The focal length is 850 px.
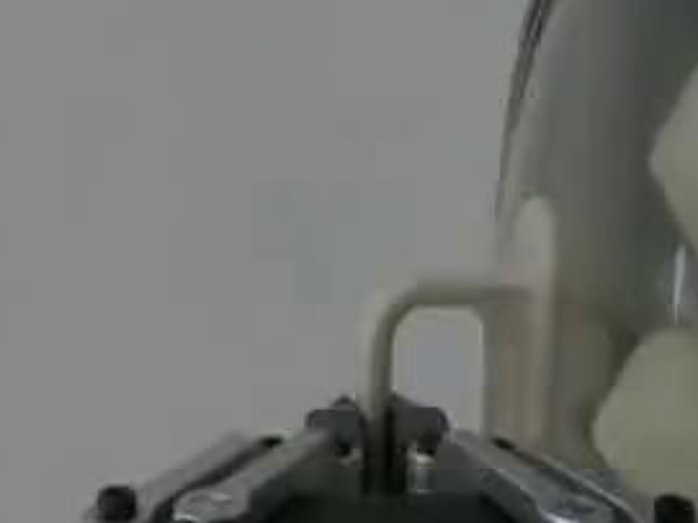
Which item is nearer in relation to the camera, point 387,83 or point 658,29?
point 658,29

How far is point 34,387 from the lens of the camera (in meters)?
0.496

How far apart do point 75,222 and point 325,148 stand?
0.490 feet

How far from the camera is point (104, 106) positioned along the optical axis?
472mm

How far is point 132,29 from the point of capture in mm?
466

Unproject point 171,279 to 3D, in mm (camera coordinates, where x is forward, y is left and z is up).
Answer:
(496, 104, -10)

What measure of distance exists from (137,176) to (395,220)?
5.96 inches

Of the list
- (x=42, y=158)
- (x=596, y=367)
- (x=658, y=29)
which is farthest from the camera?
(x=42, y=158)

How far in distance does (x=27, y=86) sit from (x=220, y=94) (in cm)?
10.8

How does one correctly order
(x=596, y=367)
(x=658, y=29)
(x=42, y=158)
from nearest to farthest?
1. (x=658, y=29)
2. (x=596, y=367)
3. (x=42, y=158)

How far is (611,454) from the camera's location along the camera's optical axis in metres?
0.289

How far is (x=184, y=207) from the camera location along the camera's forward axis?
0.489 m

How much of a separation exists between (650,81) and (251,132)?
260mm

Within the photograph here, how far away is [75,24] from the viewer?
46.3 cm

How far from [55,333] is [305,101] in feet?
0.648

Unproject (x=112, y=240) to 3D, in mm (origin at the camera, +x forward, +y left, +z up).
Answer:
(487, 137, 12)

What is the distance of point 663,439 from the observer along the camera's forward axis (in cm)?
27.7

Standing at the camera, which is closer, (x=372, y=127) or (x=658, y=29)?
(x=658, y=29)

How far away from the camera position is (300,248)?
1.642 feet

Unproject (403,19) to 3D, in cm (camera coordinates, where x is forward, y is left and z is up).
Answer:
(48.0, -3.1, 13.9)

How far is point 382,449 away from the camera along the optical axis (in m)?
0.176

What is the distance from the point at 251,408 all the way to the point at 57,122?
20.0 centimetres

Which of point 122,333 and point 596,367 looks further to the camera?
point 122,333
